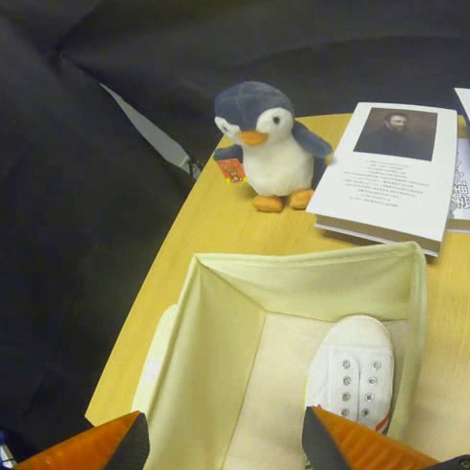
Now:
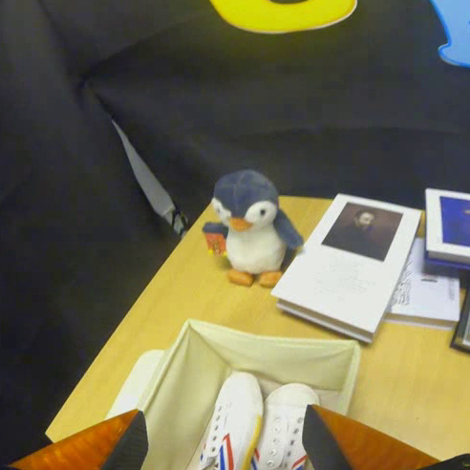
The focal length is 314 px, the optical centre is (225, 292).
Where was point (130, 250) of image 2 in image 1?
[150, 208]
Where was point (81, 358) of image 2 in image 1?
[121, 329]
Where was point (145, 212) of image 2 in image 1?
[160, 167]
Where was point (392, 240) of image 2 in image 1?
[433, 139]
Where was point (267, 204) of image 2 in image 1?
[280, 111]
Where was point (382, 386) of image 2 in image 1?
[459, 311]
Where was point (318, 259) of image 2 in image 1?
[354, 166]
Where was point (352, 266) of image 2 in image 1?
[396, 168]
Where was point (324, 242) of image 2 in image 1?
[356, 148]
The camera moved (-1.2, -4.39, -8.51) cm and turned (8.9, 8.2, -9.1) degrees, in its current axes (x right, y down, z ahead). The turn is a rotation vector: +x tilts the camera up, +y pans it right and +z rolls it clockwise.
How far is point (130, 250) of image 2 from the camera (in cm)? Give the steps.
Same point in image 1: (150, 208)
Lens distortion: too large to triangulate
Depth ≈ 106.9 cm
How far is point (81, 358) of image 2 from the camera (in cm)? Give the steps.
Same point in image 1: (121, 329)
Lens distortion: too large to triangulate
Depth ≈ 101.7 cm
